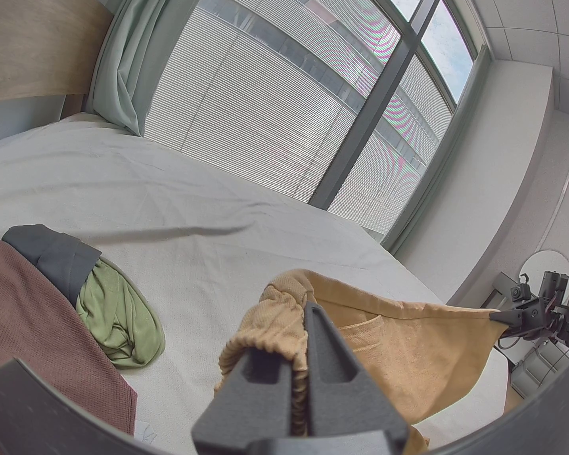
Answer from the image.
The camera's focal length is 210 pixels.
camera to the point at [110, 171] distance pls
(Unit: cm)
Approximately 46.3 cm.
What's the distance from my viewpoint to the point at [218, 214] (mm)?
Somewhere near 626 mm.
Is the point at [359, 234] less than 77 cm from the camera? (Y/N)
N
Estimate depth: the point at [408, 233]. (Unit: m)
The camera is 1.867 m from the point at [408, 233].
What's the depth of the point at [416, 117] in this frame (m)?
Close to 1.430 m.
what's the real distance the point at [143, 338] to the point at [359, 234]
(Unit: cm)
It's about 134.7 cm.
